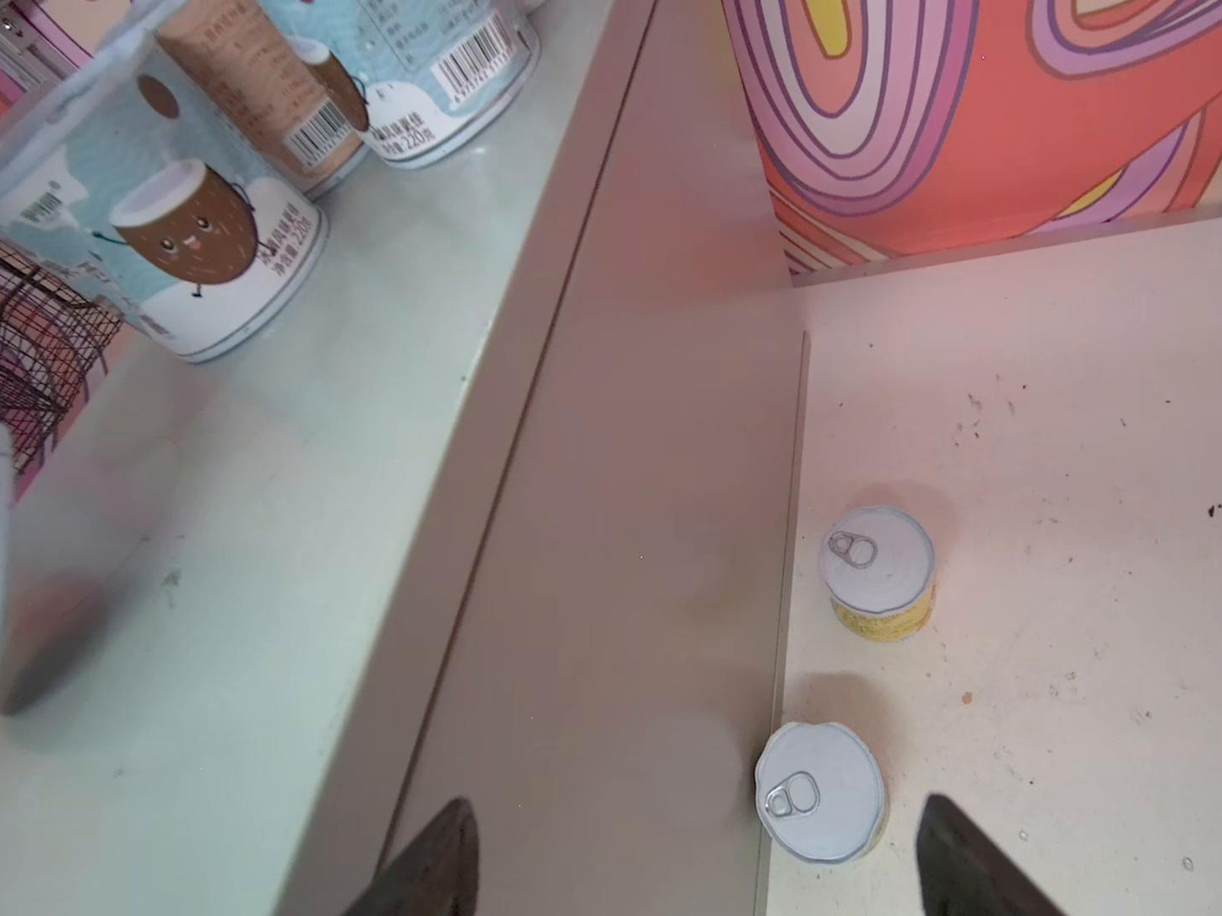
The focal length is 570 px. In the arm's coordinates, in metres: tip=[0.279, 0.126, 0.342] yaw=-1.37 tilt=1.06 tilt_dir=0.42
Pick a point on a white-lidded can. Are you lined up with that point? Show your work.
White-lidded can: at (818, 783)
Going straight down, the gripper lands at: (859, 858)
Offset right in the picture ≈ -0.017 m
Offset up in the picture ≈ 0.036 m
Picture right, in the arm's axes = (cos(yaw), sin(yaw)) = (cos(-1.37), sin(-1.37)) = (0.199, -0.980)
Picture up, in the arm's axes = (-sin(yaw), cos(yaw)) = (0.980, 0.199)
Move = offset right * picture right + offset up * picture up = -0.017 * (0.199, -0.980) + 0.036 * (0.980, 0.199) = (0.032, 0.024) m
Target = tip + move = (0.279, 0.126) + (0.032, 0.024) = (0.311, 0.150) m
Distance to move = sqrt(0.032^2 + 0.024^2) = 0.040 m
Lined up (within 0.02 m)? 0.040 >= 0.02, so no
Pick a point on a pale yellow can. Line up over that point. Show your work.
Pale yellow can: at (875, 546)
Going straight down, the gripper lands at: (859, 858)
Offset right in the picture ≈ 0.039 m
Offset up in the picture ≈ 0.172 m
Picture right, in the arm's axes = (cos(yaw), sin(yaw)) = (cos(-1.37), sin(-1.37)) = (0.199, -0.980)
Picture up, in the arm's axes = (-sin(yaw), cos(yaw)) = (0.980, 0.199)
Move = offset right * picture right + offset up * picture up = 0.039 * (0.199, -0.980) + 0.172 * (0.980, 0.199) = (0.176, -0.004) m
Target = tip + move = (0.279, 0.126) + (0.176, -0.004) = (0.455, 0.122) m
Distance to move = sqrt(0.176^2 + (-0.004)^2) = 0.176 m
Lined up to begin with (within 0.02 m)? 0.176 >= 0.02, so no
